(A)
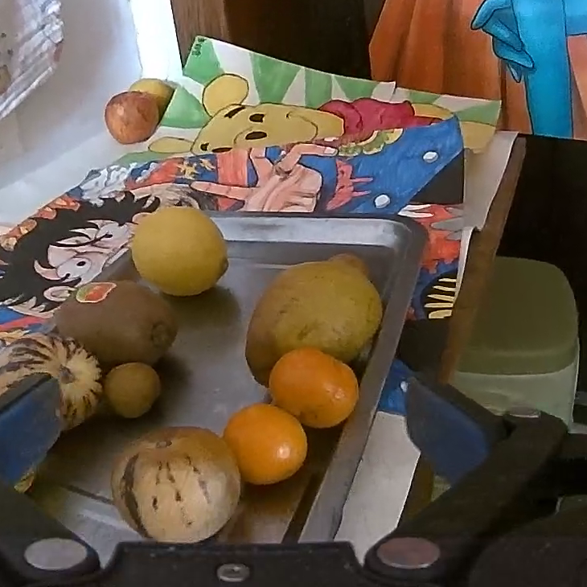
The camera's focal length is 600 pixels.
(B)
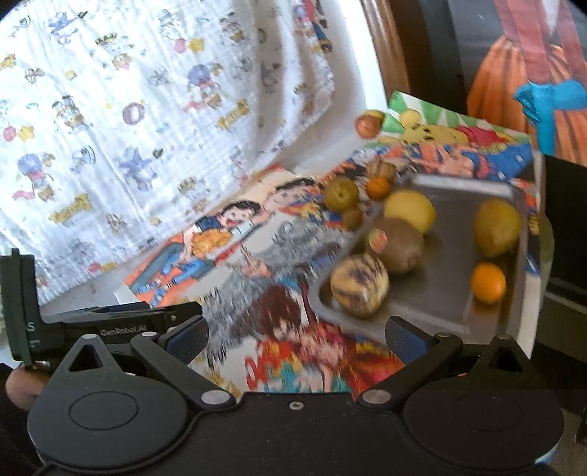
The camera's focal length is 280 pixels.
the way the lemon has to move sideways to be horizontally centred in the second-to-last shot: right.
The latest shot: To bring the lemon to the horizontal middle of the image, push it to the left.
